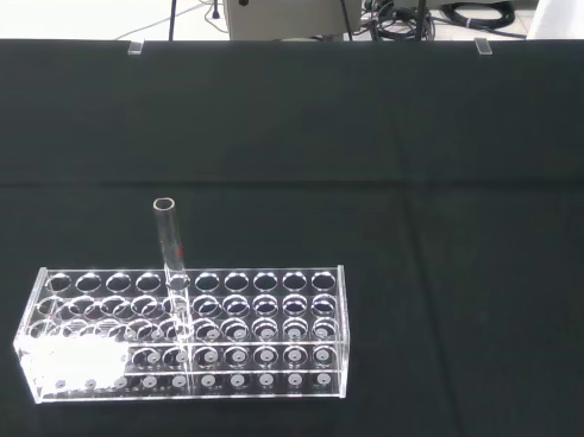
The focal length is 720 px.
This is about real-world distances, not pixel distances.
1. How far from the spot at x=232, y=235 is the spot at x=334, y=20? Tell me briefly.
Looks like 151.7 centimetres.
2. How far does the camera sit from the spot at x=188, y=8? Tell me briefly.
265.7 centimetres, roughly.
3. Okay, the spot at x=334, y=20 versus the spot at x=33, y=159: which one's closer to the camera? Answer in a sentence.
The spot at x=33, y=159 is closest.
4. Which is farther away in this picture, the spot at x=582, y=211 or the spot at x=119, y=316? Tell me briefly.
The spot at x=582, y=211, I'd say.
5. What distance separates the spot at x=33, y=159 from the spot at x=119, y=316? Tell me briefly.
approx 31.2 centimetres
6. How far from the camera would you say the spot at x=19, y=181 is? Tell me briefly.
81.1 centimetres or so.
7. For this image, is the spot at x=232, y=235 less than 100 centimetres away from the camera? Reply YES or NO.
YES
